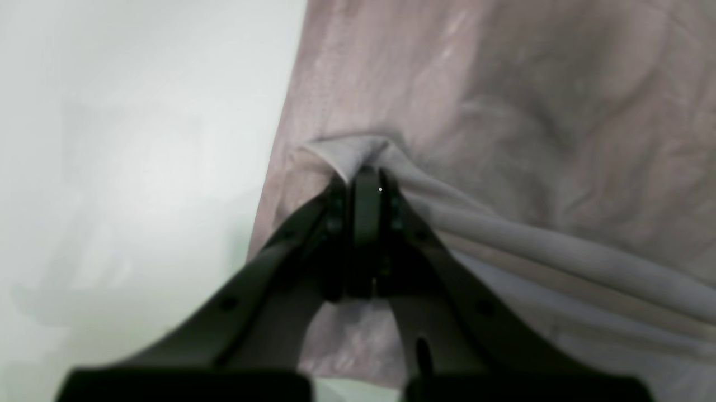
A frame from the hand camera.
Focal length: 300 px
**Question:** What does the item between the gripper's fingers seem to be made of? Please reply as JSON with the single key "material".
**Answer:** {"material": "fabric"}

**Question:** Work out how far the cloth at (504, 83) is from the camera's viewpoint. Measure in millimetres. Tell me briefly.
**Answer:** Depth: 137 millimetres.

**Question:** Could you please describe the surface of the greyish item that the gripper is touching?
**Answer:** It looks mostly plain, with soft wrinkles and a folded edge.

**Question:** Guess how far the spot at pixel (93, 185) is from the lens. Measure in millimetres. Tell me briefly.
**Answer:** Maybe 131 millimetres.

**Question:** Could you check if the spot at pixel (88, 175) is closer to the camera than 70 millimetres? (Y/N)
**Answer:** N.

**Question:** depth of the spot at pixel (447, 202)
Measure in millimetres. Tell me briefly.
**Answer:** Roughly 137 millimetres from the viewpoint.

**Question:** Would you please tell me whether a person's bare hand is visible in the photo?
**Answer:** No, there isn't.

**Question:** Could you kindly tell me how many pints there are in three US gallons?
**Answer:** 24 pints

